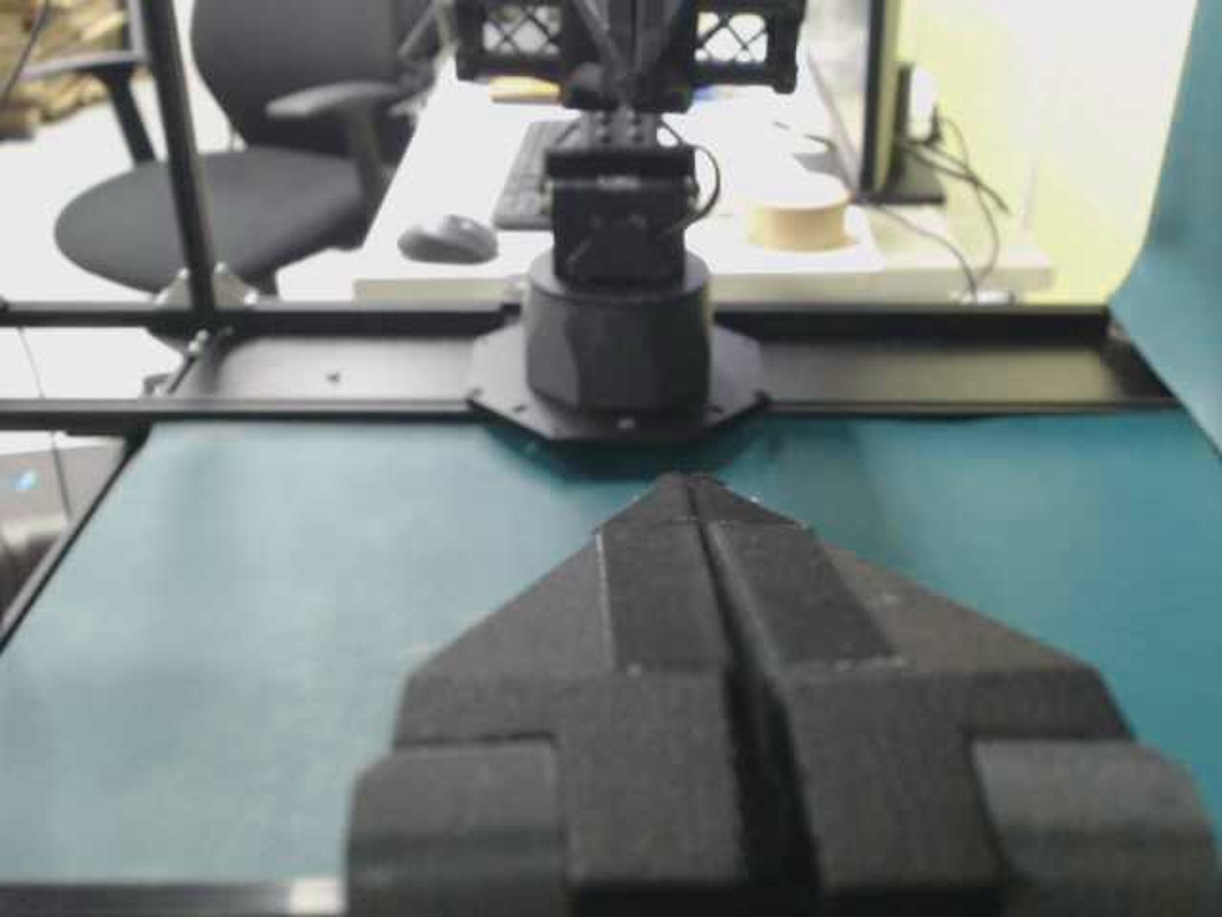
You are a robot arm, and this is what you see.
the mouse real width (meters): 0.039
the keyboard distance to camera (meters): 1.156
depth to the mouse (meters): 0.985
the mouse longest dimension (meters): 0.080
